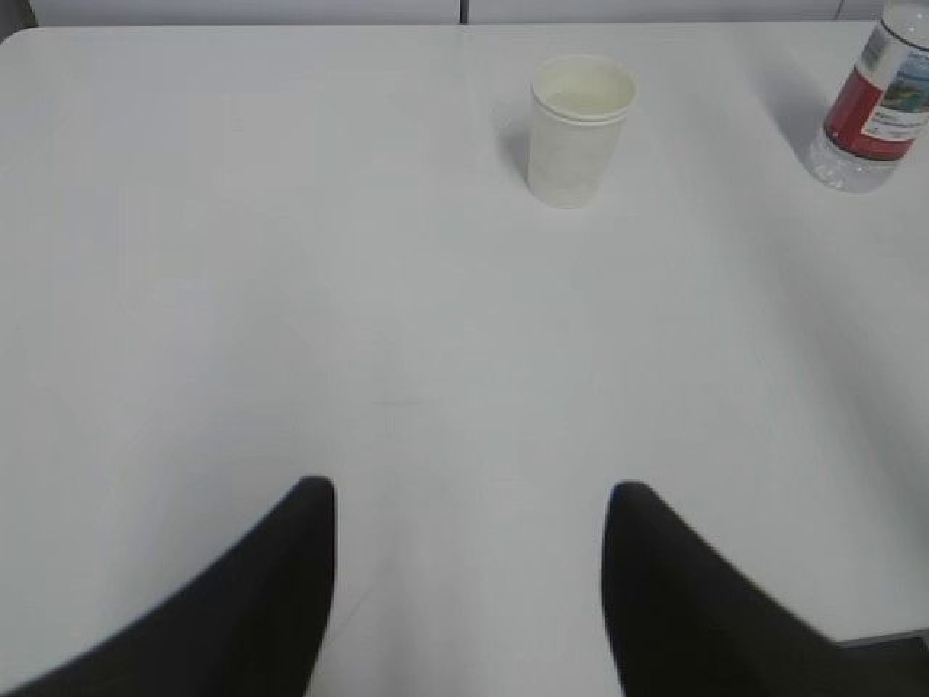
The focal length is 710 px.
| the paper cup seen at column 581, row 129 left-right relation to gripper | Right. |
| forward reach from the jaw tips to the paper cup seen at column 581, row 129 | 0.37 m. |
